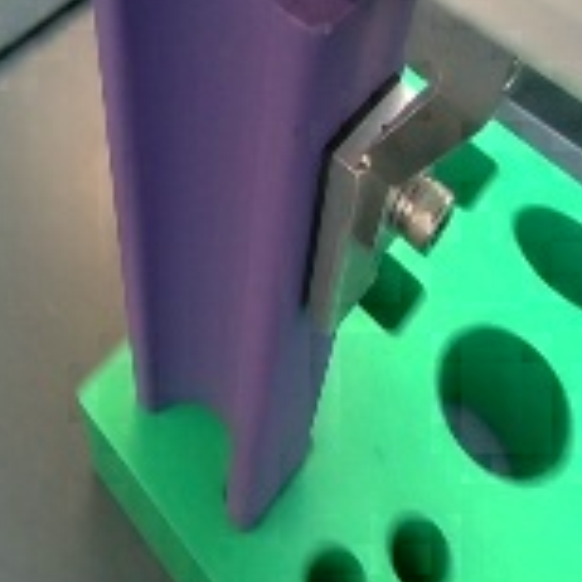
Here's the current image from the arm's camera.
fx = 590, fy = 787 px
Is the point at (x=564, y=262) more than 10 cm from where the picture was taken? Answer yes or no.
Yes
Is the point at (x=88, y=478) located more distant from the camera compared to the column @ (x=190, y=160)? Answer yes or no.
Yes
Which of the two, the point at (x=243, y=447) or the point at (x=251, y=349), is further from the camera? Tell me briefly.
The point at (x=243, y=447) is further.
